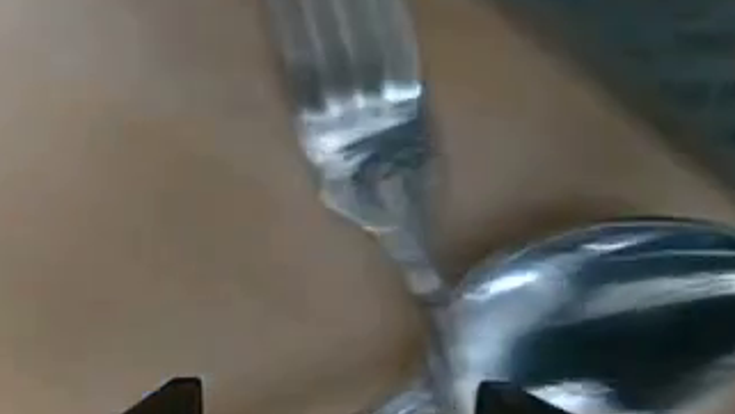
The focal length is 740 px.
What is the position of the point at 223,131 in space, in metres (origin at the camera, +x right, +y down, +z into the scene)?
(-0.024, -0.013, 0.123)

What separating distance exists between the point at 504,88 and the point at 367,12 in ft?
0.090

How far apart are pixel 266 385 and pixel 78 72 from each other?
0.062 m

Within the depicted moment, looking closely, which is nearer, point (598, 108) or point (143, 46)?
point (143, 46)

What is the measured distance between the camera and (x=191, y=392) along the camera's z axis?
9.4 cm

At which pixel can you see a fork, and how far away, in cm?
[351,115], 12.8 cm

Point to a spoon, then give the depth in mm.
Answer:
(614, 307), 130 mm

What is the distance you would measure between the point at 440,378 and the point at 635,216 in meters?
0.047

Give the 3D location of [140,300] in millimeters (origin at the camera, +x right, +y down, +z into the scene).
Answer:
(-39, 16, 122)

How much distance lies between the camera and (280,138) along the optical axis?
126mm

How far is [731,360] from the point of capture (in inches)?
5.41

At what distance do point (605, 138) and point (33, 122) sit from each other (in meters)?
0.099

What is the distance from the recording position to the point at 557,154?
0.138 meters

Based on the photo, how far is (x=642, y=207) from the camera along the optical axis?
0.469 feet

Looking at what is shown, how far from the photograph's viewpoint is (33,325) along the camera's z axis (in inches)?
4.63

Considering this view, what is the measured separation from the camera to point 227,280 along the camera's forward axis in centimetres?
12.5

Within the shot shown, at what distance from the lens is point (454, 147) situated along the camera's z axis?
0.134 m
